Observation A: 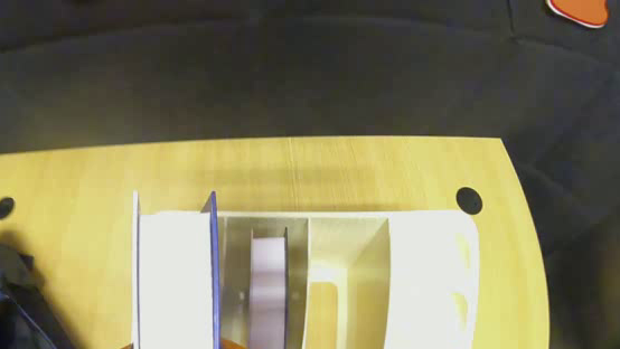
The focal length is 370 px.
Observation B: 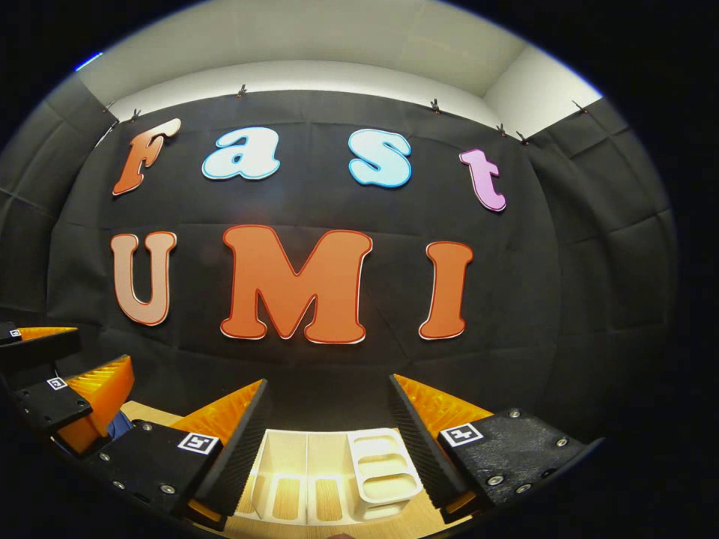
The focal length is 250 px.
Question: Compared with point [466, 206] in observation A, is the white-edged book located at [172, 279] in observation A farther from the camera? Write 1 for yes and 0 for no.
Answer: 0

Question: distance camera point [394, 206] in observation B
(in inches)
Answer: 24.4

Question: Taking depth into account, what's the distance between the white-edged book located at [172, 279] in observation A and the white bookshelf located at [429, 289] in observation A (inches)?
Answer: 11.6

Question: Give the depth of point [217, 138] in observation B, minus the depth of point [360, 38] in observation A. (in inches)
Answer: 6.5

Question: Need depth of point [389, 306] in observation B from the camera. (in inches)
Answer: 23.3

